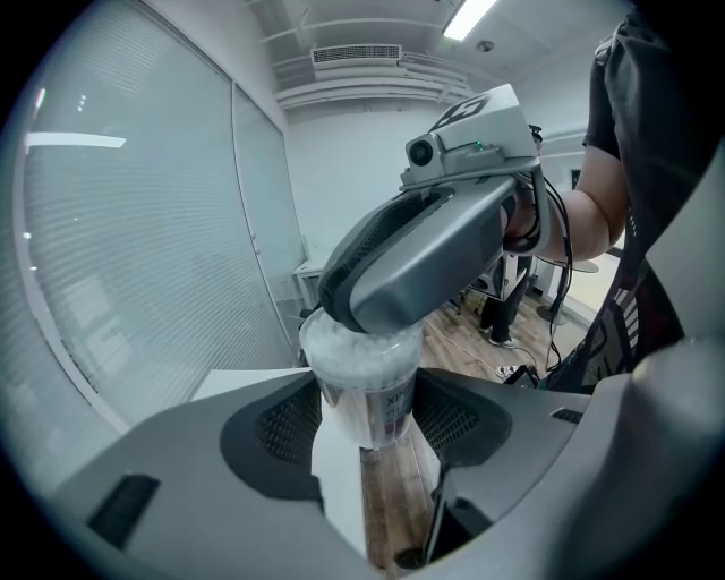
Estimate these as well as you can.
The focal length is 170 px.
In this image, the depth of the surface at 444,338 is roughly 59.2 in.
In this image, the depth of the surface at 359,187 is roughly 74.2 in.
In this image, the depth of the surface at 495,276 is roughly 4.3 in.
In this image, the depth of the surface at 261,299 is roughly 39.8 in.
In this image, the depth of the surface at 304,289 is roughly 66.8 in.
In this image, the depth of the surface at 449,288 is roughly 2.5 in.
